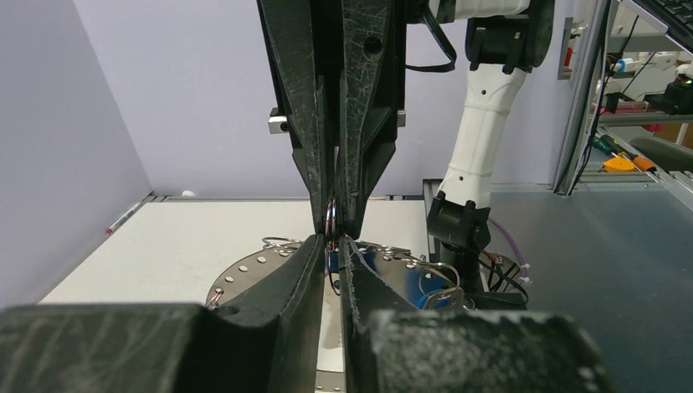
Compute the depth of the surface at (124,301) in camera coordinates.
Options: 0.36 metres | 0.63 metres
=> 0.63 metres
how far is it the surface at (308,80) to the surface at (357,24)
Options: 0.11 metres | 0.07 metres | 0.05 metres | 0.03 metres
=> 0.03 metres
The surface at (357,24) — depth?
Options: 0.08 metres | 0.15 metres | 0.29 metres
=> 0.15 metres
Need depth of the surface at (308,80) from the camera.
Options: 0.05 metres | 0.15 metres | 0.02 metres | 0.08 metres
=> 0.15 metres
How far is it from the surface at (576,70) over to the surface at (359,92)?
Options: 0.36 metres | 0.72 metres | 0.51 metres
=> 0.72 metres
Estimate the distance from the camera to the surface at (359,92).
Options: 0.22 metres | 0.47 metres | 0.32 metres | 0.15 metres
=> 0.15 metres
Estimate how far the surface at (124,301) lies from the surface at (34,234) in the physical scene.
Options: 0.24 metres | 0.14 metres | 0.43 metres | 0.77 metres
=> 0.24 metres
What depth does the camera see the surface at (34,234) at?
Options: 0.16 metres | 0.34 metres | 0.69 metres
=> 0.69 metres
